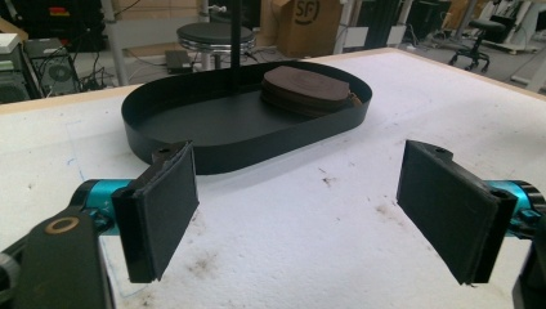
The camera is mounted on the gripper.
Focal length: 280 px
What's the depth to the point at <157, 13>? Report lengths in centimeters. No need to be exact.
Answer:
161 centimeters
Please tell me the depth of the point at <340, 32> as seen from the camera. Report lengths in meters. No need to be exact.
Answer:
2.12 meters
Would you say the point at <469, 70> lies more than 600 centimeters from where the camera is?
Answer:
No
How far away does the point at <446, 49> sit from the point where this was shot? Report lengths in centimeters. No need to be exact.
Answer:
342 centimeters
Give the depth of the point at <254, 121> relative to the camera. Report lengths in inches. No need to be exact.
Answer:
12 inches
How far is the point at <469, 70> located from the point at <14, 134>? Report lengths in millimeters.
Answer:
3498 millimeters
